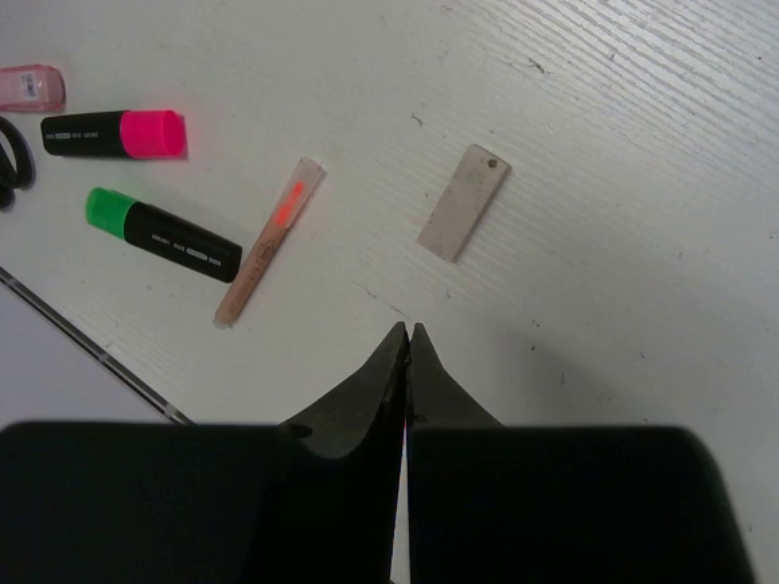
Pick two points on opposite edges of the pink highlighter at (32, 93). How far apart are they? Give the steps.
Physical span ≈ 3.0 cm
Edges: (32, 65), (32, 111)
Span in pixels = 111 − 65 = 46 px
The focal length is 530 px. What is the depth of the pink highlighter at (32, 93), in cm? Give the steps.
Depth = focal length × physical span ÷ span in pixels = 530 × 3.0 ÷ 46 = 34.6 cm
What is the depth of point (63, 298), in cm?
37.0
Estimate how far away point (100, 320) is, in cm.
36.2
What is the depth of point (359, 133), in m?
0.268
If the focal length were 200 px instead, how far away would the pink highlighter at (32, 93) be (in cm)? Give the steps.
Depth = focal length × physical span ÷ span in pixels = 200 × 3.0 ÷ 46 = 13.0 cm
